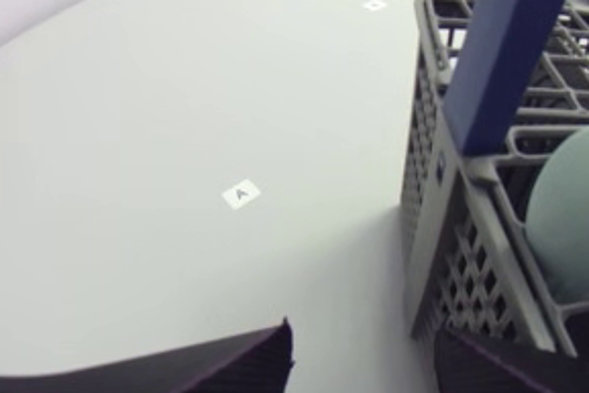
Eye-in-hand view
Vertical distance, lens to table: 19 cm.
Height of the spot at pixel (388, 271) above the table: 0 cm.
